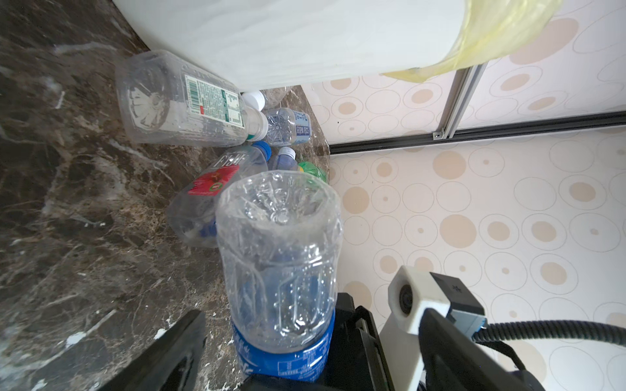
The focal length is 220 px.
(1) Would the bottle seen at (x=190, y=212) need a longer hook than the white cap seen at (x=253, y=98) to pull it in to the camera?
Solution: no
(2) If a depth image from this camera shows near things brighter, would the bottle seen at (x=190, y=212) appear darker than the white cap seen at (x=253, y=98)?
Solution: no
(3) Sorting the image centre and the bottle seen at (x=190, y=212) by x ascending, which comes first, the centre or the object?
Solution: the object
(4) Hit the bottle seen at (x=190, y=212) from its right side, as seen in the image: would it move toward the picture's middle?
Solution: no
